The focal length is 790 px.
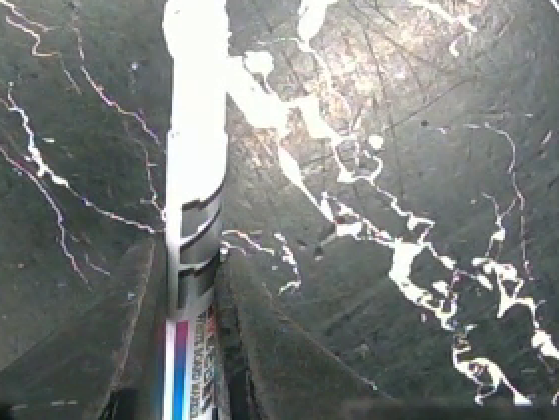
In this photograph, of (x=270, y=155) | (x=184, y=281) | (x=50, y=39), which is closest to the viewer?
(x=184, y=281)

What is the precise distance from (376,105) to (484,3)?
0.139 feet

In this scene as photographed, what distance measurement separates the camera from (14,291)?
236mm

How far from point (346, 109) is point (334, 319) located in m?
0.068

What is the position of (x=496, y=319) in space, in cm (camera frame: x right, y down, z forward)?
(6.9, 3.5, 26.4)

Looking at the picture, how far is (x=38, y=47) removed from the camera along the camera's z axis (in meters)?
0.214

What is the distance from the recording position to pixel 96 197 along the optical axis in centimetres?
23.1

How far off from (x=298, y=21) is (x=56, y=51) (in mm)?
69

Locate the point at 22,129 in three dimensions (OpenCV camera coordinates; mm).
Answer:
(-74, -23, 221)

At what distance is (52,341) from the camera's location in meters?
0.096

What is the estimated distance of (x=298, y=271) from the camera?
0.248 metres

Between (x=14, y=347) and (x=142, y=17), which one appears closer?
(x=142, y=17)

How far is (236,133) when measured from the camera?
231 millimetres

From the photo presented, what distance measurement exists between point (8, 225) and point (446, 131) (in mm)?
134

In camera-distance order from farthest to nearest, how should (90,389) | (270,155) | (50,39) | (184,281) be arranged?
(270,155) > (50,39) > (184,281) > (90,389)

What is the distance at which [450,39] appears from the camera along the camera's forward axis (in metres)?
0.232

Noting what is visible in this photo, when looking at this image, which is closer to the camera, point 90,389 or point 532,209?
point 90,389

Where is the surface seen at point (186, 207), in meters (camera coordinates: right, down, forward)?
(-0.016, -0.001, 0.137)

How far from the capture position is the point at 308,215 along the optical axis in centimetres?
24.3

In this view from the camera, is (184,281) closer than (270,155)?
Yes

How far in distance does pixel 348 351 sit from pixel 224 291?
0.146 meters

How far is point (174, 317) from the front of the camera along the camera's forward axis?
145 millimetres
